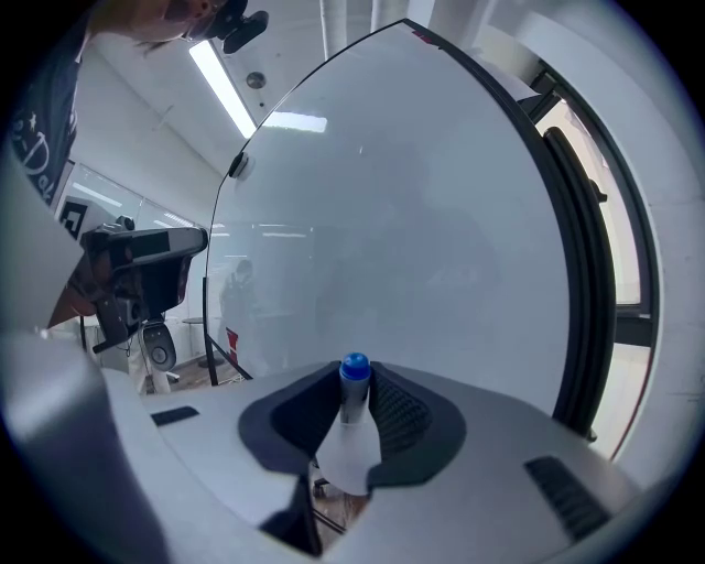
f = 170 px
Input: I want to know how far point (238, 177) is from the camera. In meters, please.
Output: 0.510 meters
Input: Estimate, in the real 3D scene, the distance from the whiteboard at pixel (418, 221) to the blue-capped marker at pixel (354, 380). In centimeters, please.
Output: 13.1 centimeters
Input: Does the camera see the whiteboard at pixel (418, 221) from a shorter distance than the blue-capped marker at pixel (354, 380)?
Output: no
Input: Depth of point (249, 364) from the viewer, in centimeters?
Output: 32.8 centimeters
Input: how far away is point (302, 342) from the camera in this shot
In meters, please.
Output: 0.216 meters
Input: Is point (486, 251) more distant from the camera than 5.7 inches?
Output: no
